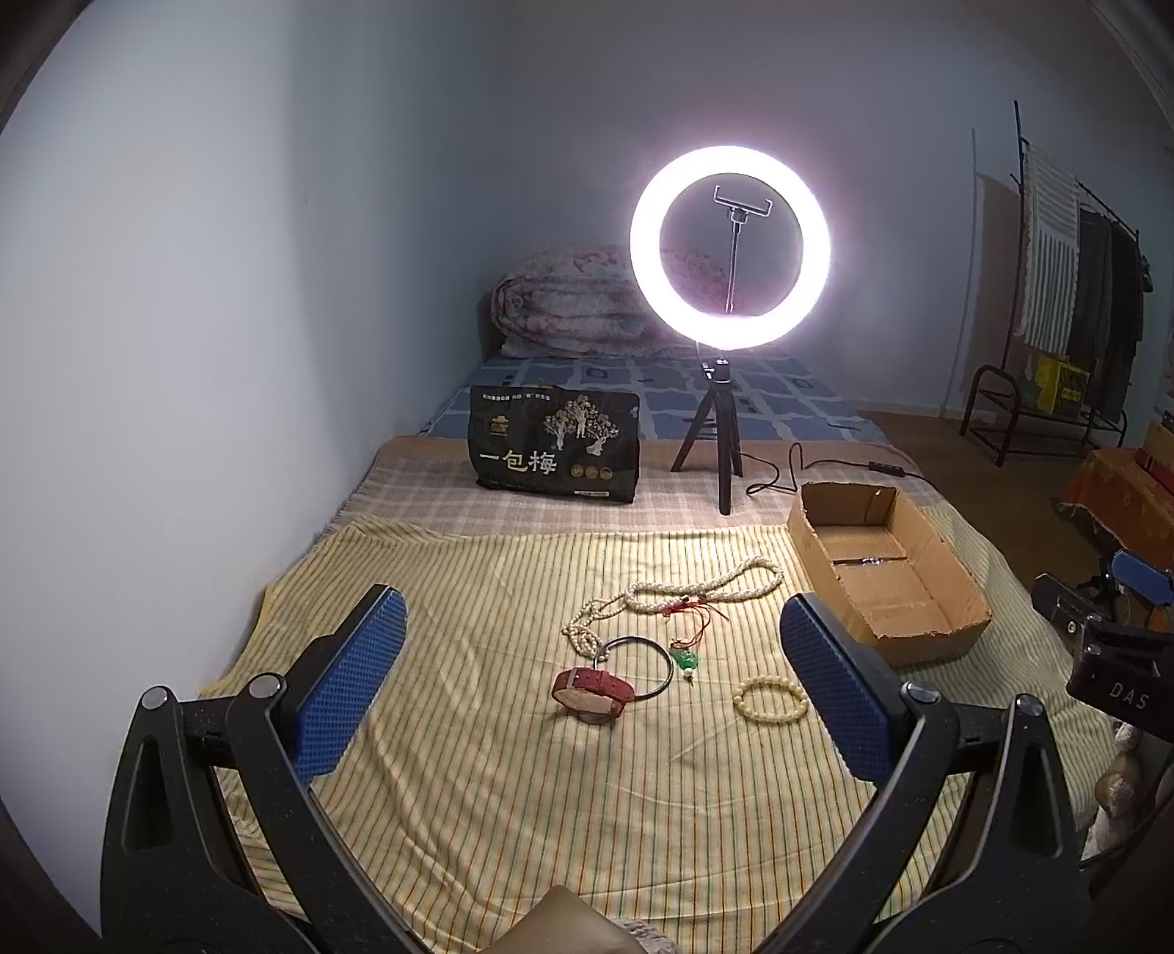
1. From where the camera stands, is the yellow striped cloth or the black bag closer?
The yellow striped cloth.
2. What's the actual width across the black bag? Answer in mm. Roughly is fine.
145 mm.
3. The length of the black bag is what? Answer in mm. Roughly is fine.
239 mm.
